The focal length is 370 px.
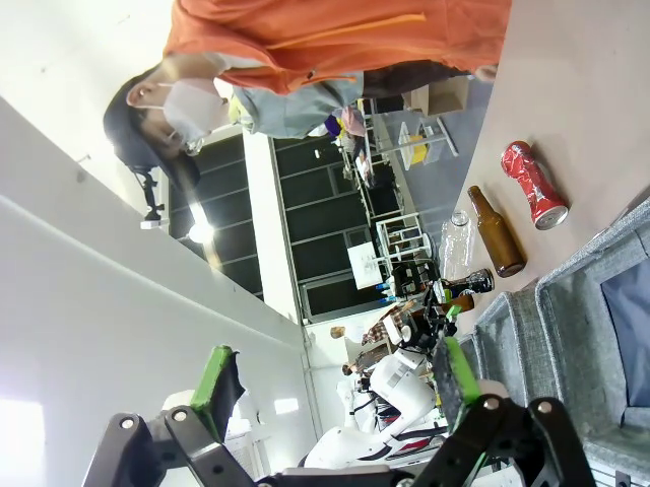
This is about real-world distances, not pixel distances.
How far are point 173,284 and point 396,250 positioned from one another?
300.0cm

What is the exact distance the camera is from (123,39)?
14.490ft

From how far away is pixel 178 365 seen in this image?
7.945ft

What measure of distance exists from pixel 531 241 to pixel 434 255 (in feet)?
13.715

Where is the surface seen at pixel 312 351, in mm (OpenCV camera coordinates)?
(-205, 1568, 5534)

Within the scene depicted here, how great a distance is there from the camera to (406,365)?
0.849 meters

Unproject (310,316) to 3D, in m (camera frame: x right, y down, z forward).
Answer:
(-0.237, 1.025, 5.648)

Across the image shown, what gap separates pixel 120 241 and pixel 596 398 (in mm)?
2424

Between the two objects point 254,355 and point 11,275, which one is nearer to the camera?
point 11,275

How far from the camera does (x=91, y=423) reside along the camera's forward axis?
145.4 centimetres

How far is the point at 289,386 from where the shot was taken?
465.3cm

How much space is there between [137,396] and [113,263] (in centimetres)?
82.3

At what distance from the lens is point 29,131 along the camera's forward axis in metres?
1.418

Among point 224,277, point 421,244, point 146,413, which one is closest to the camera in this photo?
point 146,413

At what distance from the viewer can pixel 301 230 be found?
5.925 metres

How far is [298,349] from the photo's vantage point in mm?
5324

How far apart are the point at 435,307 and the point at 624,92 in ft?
2.217

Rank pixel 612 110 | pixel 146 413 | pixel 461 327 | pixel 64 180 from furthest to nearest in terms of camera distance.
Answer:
1. pixel 146 413
2. pixel 64 180
3. pixel 461 327
4. pixel 612 110

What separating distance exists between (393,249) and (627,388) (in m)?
4.598

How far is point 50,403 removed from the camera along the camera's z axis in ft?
4.077

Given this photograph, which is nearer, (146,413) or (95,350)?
(95,350)

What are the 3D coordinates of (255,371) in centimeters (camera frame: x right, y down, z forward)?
(-74.6, 129.6, 372.4)

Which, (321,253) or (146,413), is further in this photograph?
(321,253)
